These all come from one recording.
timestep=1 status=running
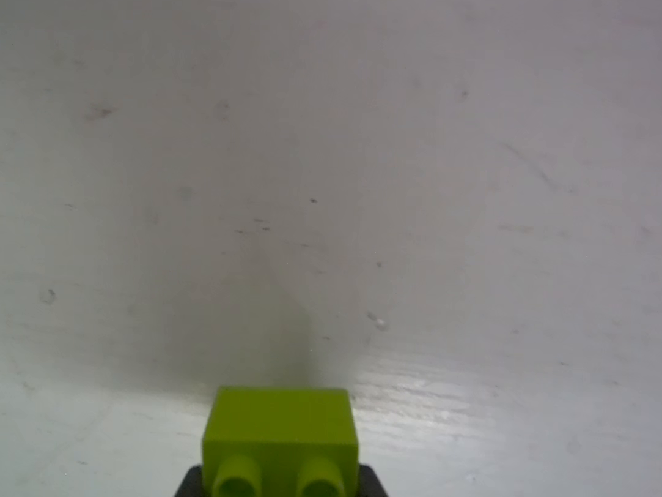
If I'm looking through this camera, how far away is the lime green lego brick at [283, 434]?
about 8.4 cm

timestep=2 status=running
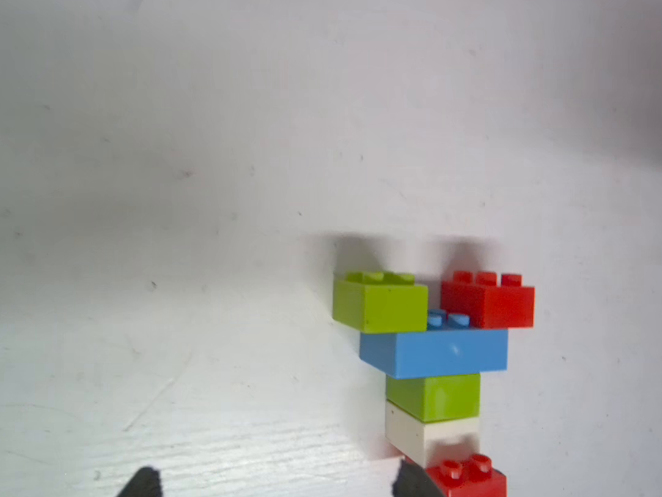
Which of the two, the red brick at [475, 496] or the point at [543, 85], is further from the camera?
the point at [543, 85]

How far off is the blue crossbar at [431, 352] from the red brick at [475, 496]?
about 6.4 cm

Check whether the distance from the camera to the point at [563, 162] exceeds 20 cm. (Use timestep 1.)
nope

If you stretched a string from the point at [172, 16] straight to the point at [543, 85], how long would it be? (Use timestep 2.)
about 20.7 cm

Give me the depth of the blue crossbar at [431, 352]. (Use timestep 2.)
about 18.5 cm

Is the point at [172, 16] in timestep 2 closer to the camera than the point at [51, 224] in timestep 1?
nope

